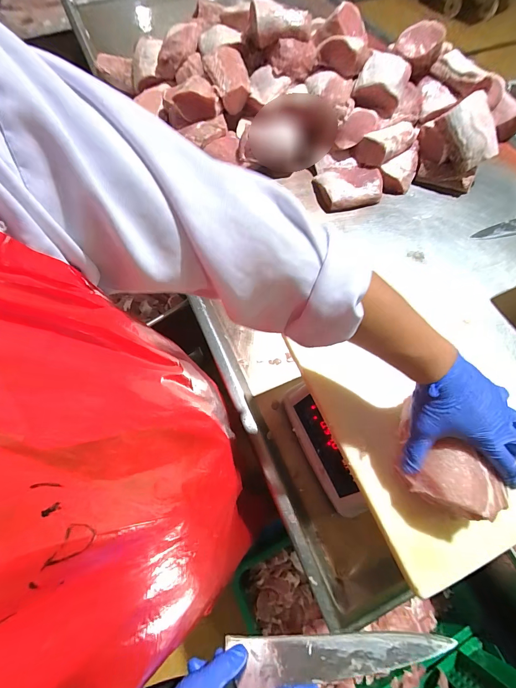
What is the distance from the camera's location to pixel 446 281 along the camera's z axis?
0.724 meters

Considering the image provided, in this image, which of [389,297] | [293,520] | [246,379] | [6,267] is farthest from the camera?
[246,379]

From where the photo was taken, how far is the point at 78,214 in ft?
0.606

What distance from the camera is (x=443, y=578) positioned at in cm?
34.7

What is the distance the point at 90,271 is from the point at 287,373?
1.589 ft

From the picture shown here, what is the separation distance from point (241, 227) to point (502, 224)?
0.899m

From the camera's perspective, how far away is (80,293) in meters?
0.194

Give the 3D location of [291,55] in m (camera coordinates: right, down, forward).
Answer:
(0.091, -0.787, 0.848)

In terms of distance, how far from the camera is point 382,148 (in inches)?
31.70

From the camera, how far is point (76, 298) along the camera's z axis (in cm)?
19.0

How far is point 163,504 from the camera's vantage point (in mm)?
235

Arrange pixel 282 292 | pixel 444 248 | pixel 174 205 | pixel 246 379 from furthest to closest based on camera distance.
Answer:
pixel 444 248 > pixel 246 379 > pixel 282 292 > pixel 174 205

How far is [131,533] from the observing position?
0.202 metres

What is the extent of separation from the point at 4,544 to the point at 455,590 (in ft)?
3.549

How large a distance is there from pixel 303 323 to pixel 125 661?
11.11 inches

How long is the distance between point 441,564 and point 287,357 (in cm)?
40.8

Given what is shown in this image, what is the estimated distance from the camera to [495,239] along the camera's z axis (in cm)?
79.2

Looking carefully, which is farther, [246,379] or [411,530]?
[246,379]

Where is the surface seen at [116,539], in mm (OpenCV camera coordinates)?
(-87, 120, 191)

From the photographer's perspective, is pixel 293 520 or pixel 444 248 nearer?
pixel 293 520

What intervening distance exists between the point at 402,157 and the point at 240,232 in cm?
84.6

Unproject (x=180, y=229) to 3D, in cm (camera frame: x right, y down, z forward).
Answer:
(-5.4, -8.0, 21.8)
